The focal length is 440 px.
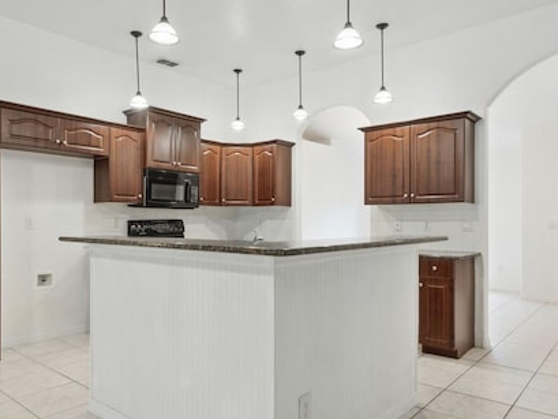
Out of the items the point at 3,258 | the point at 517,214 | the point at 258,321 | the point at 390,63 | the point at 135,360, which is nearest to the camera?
the point at 258,321

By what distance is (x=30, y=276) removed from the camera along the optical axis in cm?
429

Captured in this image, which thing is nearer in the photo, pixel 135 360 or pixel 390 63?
pixel 135 360

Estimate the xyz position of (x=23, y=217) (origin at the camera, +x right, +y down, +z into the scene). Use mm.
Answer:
(-2518, 83, 4243)

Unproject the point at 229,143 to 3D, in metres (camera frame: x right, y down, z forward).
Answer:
(-0.68, -0.89, 6.11)

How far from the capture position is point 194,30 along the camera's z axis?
457 centimetres

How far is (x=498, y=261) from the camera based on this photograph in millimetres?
8203

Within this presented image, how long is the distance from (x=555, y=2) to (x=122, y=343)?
4.51 metres

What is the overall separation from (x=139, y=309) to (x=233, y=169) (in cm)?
384

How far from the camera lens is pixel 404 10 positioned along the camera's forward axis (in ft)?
13.7

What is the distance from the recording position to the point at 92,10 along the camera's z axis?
13.4 feet

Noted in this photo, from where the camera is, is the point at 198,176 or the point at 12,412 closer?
the point at 12,412

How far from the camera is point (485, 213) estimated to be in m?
4.46

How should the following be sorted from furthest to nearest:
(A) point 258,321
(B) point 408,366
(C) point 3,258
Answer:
1. (C) point 3,258
2. (B) point 408,366
3. (A) point 258,321

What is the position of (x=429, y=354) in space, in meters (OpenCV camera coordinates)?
(1.38, 1.35, 4.12)

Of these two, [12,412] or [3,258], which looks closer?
[12,412]

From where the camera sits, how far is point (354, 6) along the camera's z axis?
408 centimetres

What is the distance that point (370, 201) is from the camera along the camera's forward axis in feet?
15.9

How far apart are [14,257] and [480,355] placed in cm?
452

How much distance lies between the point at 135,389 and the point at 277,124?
4408mm

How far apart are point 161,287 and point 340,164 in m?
6.38

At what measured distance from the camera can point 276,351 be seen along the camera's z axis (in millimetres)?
1784

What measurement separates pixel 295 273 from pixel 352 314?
567mm
